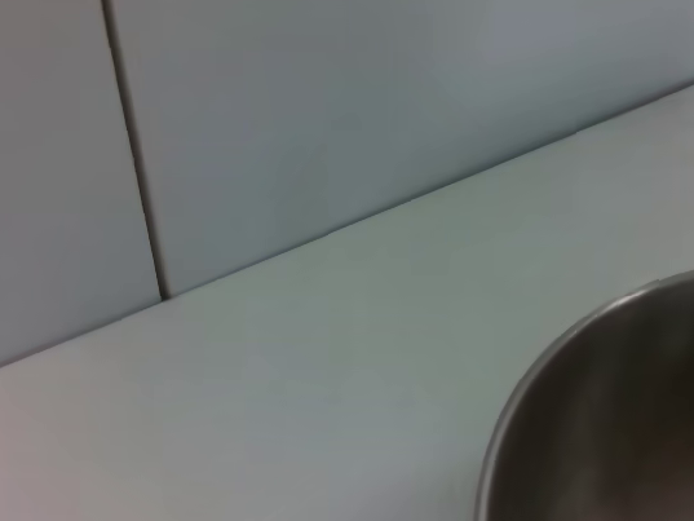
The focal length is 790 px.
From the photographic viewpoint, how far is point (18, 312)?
0.33 meters

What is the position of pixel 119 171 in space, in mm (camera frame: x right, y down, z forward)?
(-92, -36, 317)

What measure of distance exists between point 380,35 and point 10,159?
16.7 cm

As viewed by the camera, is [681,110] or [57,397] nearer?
[57,397]

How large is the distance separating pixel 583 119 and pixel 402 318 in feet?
0.67

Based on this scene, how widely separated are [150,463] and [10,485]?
52 mm

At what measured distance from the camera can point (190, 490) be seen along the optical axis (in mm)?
292

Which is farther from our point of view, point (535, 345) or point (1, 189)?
point (535, 345)

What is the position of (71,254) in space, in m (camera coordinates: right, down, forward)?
(-0.114, -0.003, 0.325)

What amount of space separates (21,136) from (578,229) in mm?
272

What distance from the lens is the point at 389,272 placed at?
0.39 meters

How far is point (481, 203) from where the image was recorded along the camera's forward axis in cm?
43.0

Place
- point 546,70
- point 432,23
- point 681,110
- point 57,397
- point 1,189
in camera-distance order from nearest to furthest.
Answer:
1. point 1,189
2. point 57,397
3. point 432,23
4. point 546,70
5. point 681,110

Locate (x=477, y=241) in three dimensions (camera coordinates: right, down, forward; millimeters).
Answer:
(67, -10, 406)

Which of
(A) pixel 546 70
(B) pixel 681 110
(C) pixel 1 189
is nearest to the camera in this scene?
(C) pixel 1 189

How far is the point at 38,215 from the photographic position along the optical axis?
1.004ft

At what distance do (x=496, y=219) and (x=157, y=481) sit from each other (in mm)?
223

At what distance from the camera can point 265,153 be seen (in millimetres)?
356

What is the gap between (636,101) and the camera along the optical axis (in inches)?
20.14

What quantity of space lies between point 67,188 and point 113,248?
1.47 inches

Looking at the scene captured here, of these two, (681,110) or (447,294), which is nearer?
(447,294)

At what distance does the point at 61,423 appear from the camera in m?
0.32

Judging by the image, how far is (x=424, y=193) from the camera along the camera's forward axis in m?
0.44
